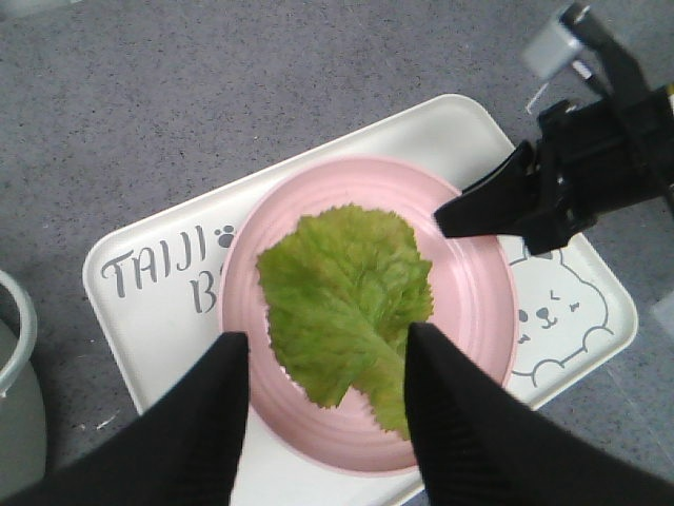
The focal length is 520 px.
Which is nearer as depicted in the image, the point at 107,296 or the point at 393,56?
the point at 107,296

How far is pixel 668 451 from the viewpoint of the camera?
0.40 meters

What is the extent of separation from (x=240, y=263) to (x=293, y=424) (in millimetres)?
109

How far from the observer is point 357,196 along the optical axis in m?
0.38

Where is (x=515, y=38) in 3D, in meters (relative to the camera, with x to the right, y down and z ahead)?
(0.203, -0.205, 0.559)

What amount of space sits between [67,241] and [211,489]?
36.5 cm

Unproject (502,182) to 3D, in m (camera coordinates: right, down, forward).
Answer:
(0.110, -0.030, 0.325)

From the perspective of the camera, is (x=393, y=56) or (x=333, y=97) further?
(x=393, y=56)

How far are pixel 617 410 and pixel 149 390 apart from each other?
35.1cm

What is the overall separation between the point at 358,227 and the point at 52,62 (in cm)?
32.4

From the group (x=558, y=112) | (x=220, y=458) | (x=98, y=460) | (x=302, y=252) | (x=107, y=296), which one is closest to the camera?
(x=98, y=460)

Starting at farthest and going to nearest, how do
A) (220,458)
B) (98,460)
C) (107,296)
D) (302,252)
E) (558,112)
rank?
(107,296) > (302,252) > (558,112) > (220,458) > (98,460)

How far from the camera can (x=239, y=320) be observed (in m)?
0.34

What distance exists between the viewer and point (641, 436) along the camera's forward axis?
402 millimetres

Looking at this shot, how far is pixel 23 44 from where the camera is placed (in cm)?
47.4

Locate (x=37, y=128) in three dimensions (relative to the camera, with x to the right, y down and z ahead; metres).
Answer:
(-0.240, -0.086, 0.440)

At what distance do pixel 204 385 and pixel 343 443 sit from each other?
267mm

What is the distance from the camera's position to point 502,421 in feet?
0.26

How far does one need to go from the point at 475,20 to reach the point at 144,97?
351mm

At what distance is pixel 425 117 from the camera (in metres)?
0.49

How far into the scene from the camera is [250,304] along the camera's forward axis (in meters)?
0.35

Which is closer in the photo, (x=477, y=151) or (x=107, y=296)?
(x=107, y=296)

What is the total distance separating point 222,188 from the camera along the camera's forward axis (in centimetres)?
42.3
